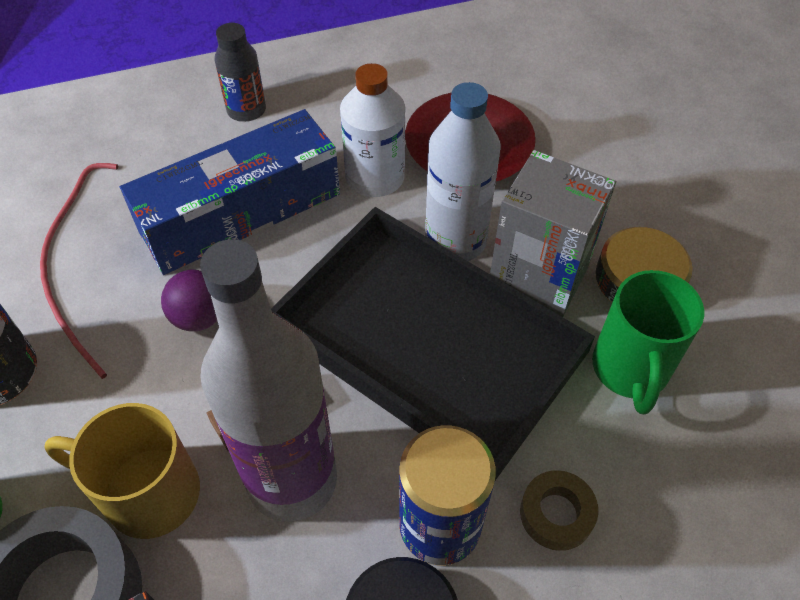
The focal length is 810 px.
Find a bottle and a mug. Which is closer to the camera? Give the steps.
Bottle: pixel (266, 391), depth ≈ 48.7 cm
Mug: pixel (639, 353), depth ≈ 65.7 cm
Comparison: 48.7 < 65.7
Closer: bottle
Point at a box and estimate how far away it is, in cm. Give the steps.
Location: (233, 189)
Opposite edges: (139, 231), (332, 143)
Apparent size = √((332 − 139)² + (231 − 143)²) = 212 px
Physical size ≈ 20.2 cm
Depth = focal length × physical size / apparent size = 810 × 20.2 / 212 = 77.2 cm
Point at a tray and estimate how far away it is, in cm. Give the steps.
Location: (434, 335)
Opposite edges: (315, 265), (546, 409)
Apparent size = √((546 − 315)² + (409 − 265)²) = 272 px
Physical size ≈ 25.2 cm
Depth = focal length × physical size / apparent size = 810 × 25.2 / 272 = 75.0 cm
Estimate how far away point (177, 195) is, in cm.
75.4
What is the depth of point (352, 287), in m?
0.779
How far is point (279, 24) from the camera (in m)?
2.123
